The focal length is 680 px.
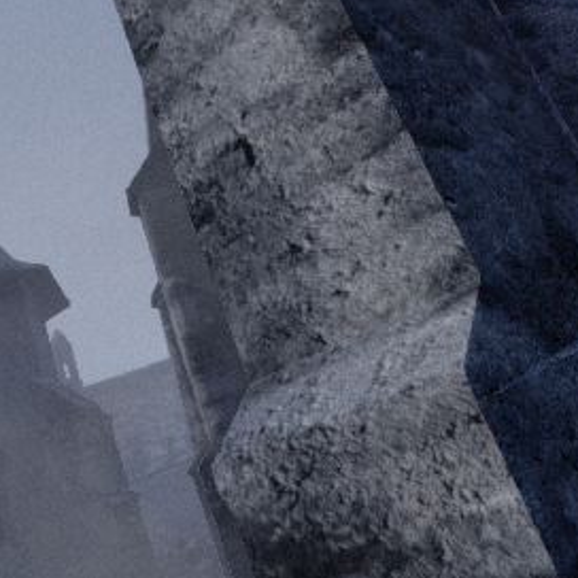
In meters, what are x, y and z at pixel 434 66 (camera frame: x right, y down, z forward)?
(0.34, -0.52, 1.52)

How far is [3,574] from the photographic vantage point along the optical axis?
13.1 metres

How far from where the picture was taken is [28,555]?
13568mm

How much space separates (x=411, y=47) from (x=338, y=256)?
0.51 meters

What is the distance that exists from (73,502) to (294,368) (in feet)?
45.3

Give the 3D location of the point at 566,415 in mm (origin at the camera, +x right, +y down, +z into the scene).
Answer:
(458, 193, 1205)

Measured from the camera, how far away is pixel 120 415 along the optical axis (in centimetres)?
4246

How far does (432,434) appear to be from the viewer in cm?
108

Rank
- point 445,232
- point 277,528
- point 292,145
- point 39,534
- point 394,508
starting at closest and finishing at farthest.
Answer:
point 394,508 → point 445,232 → point 277,528 → point 292,145 → point 39,534

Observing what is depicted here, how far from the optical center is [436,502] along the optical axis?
1.10 metres

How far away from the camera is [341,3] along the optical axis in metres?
1.32

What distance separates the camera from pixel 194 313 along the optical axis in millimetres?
6250

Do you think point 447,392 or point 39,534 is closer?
point 447,392

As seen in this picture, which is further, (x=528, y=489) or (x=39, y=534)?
(x=39, y=534)

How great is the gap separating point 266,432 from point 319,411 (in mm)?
144

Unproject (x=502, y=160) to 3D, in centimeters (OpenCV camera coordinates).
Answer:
(51, -31, 160)

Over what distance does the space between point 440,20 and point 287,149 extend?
65cm

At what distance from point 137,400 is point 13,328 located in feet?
96.0

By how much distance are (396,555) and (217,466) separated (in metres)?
0.40

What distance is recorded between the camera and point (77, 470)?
1410 cm

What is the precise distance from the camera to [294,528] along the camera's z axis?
1.31 meters

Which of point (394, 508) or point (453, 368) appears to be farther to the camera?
point (394, 508)

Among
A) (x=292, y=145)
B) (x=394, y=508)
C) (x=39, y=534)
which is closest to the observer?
(x=394, y=508)
